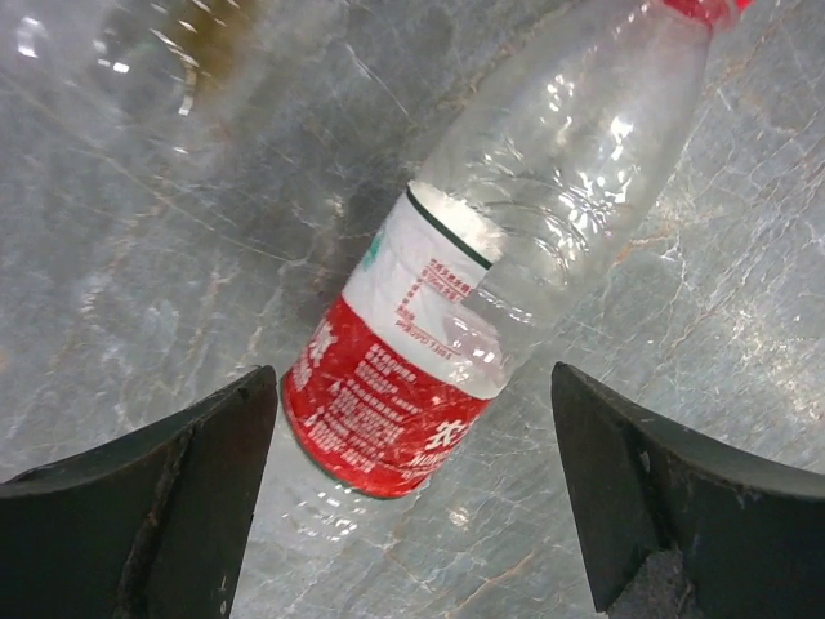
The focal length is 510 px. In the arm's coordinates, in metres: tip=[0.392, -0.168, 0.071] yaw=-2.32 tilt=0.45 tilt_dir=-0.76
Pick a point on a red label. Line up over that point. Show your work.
Red label: pixel (379, 422)
Where the gripper would land: (413, 377)
Gap right in the image ≈ -0.010 m
Gap up in the image ≈ -0.012 m
Image right, in the arm's axes = (cos(yaw), sin(yaw)) = (cos(-2.32), sin(-2.32)) = (-0.681, -0.732)
Image up, in the arm's axes = (-sin(yaw), cos(yaw)) = (0.732, -0.681)
Move = gap right × image right + gap up × image up = -0.010 × (-0.681, -0.732) + (-0.012) × (0.732, -0.681) = (-0.002, 0.015) m
Target = tip + move = (0.392, -0.168) + (-0.002, 0.015) = (0.390, -0.153) m
Length of the move = √((-0.002)² + 0.015²) = 0.015 m
Lined up before the move (within 0.02 m)? 0.015 < 0.02, so yes
